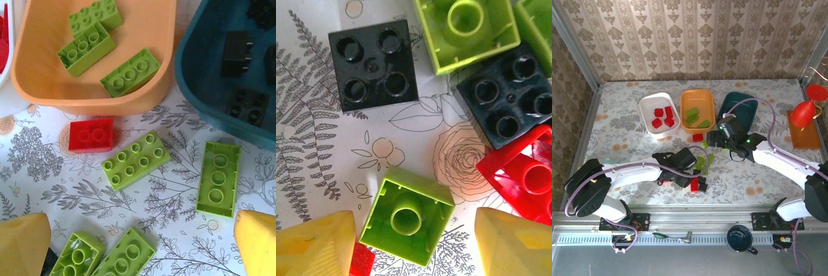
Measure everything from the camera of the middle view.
1. What's the depth of the upturned green square brick located at column 407, row 215 in this frame?
1: 10.1 cm
2: 2.9 cm
3: 5.4 cm
1
2. Identify the one closer to the camera: the spot at pixel column 350, row 184 or the spot at pixel column 498, row 158.
1: the spot at pixel column 350, row 184
2: the spot at pixel column 498, row 158
2
3. camera to the spot at pixel column 448, row 30 distance pls
1: 51.3 cm
2: 8.6 cm
3: 15.6 cm
4: 28.2 cm
2
4. Depth ordering question: the spot at pixel column 325, row 78 in front of the spot at pixel column 508, row 222 relative to the camera?
1: Yes
2: No
2
